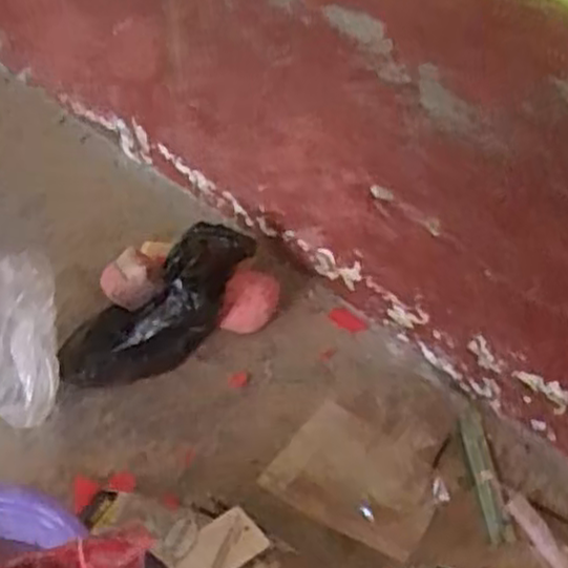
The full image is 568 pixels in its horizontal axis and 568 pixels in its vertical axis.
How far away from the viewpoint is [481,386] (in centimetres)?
99.2

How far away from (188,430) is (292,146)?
0.413 m

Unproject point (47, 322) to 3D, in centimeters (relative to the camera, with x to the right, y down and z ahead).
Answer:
(-31.0, 5.1, 101.0)

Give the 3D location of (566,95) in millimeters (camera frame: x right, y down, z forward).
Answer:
(266, -178, 754)

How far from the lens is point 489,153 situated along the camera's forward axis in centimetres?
83.1

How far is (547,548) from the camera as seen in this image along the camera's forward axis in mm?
853

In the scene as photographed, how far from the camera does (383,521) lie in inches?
34.59

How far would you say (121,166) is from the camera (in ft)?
4.486

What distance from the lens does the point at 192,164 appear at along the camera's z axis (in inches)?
48.93

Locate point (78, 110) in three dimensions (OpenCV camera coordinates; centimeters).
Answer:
(-37.0, -31.2, 139.6)

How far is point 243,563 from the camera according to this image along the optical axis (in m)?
0.812

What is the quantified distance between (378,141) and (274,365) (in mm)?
325

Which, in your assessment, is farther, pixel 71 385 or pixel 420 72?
pixel 71 385

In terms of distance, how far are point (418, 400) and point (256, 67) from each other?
490 millimetres

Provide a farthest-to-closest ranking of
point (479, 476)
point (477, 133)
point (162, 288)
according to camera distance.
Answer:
point (162, 288)
point (479, 476)
point (477, 133)

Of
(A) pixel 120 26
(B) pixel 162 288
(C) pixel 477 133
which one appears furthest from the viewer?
(A) pixel 120 26

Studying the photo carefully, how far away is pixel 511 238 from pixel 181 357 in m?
0.434

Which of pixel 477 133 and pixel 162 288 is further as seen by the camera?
pixel 162 288

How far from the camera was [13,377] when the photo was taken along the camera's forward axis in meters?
0.918

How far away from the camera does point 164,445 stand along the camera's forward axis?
940 mm

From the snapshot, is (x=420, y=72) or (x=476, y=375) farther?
(x=476, y=375)

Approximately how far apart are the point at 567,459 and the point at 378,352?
280 millimetres

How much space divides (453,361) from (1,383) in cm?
57.1
